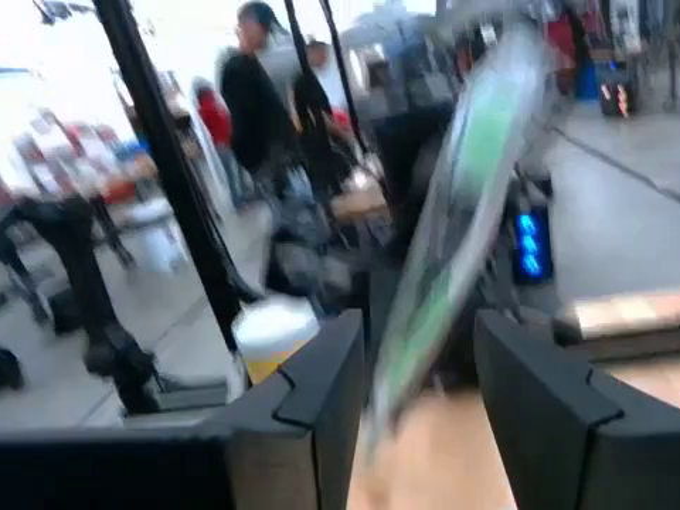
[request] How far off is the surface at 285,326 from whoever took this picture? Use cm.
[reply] 58.5 cm.
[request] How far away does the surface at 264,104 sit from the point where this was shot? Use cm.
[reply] 238.7 cm.
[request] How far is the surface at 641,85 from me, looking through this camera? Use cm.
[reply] 547.7 cm.
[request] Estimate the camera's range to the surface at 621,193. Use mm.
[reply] 3536 mm.
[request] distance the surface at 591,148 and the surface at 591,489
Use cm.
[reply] 572.7 cm.
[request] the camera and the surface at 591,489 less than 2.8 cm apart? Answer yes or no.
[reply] No.
